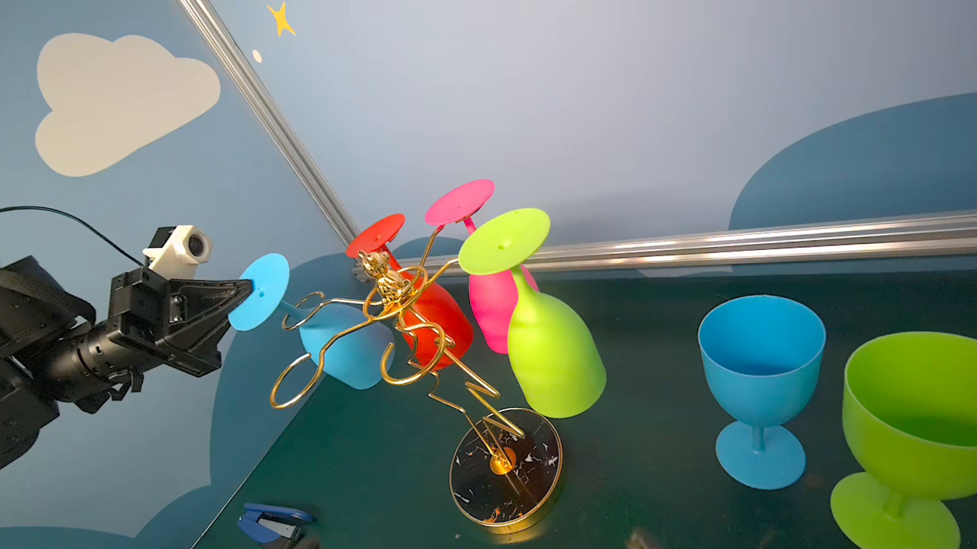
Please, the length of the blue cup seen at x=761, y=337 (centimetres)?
Roughly 18.2 centimeters at its longest.

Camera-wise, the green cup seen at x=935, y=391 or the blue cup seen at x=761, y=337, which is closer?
Pretty sure it's the green cup.

